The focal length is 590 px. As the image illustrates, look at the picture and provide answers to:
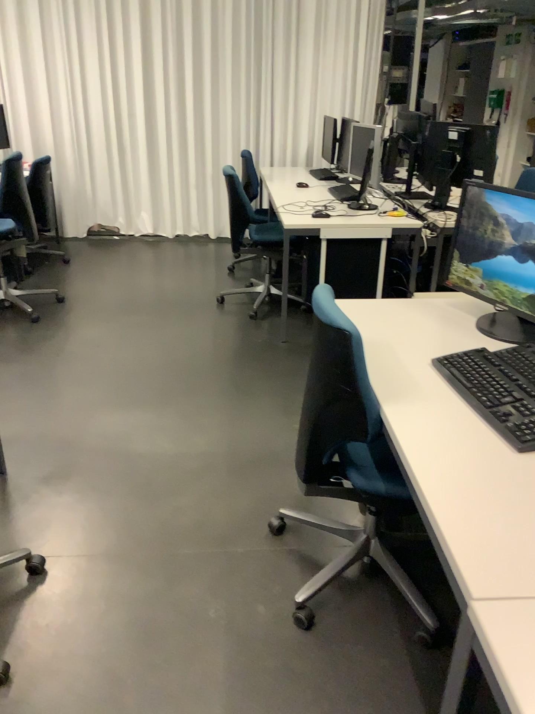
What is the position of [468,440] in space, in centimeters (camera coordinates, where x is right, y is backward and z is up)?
(46, -135, -21)

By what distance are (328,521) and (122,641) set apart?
783mm

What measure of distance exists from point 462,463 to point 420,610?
68 cm

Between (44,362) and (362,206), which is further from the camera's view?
(362,206)

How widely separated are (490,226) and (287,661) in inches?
56.8

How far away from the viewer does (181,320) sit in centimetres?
394

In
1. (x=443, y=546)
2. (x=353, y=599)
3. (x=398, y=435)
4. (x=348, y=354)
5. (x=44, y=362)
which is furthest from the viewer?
(x=44, y=362)

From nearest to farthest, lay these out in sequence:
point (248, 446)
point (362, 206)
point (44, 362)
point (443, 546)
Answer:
point (443, 546), point (248, 446), point (44, 362), point (362, 206)

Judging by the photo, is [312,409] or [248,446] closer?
[312,409]

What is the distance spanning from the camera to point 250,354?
3.49 meters

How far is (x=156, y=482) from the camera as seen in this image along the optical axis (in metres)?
2.36

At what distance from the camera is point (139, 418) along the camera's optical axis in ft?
9.19

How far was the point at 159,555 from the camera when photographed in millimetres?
2000

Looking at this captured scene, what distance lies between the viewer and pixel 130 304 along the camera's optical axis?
4203mm

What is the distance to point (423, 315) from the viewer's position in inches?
80.6

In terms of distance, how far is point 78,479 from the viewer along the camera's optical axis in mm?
2361

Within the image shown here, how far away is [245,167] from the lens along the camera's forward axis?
400 cm

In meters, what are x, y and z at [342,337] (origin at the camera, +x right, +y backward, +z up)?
(0.19, -1.49, 0.03)

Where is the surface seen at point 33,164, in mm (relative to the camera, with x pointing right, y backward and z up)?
(-1520, -3869, 1204)

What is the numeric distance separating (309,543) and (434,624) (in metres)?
0.50

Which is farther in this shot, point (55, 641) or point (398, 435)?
point (55, 641)

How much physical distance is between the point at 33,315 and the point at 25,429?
1.45 meters

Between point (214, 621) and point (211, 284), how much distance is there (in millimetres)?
3166
